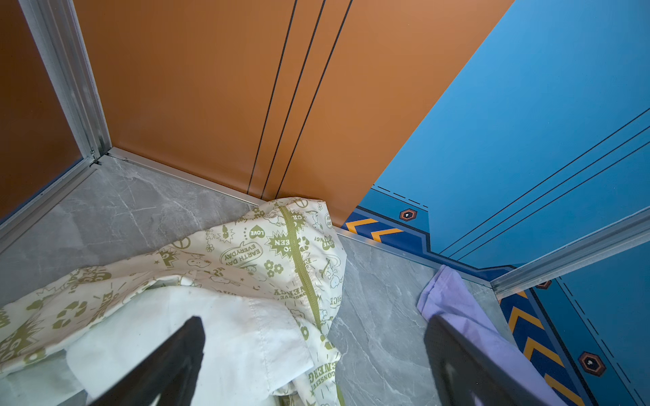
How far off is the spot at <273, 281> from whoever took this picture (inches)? Around 16.5 inches.
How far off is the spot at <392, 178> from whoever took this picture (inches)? Around 20.9 inches.
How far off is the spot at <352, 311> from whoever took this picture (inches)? Around 19.6 inches.
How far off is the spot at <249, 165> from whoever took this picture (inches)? Around 21.2 inches.
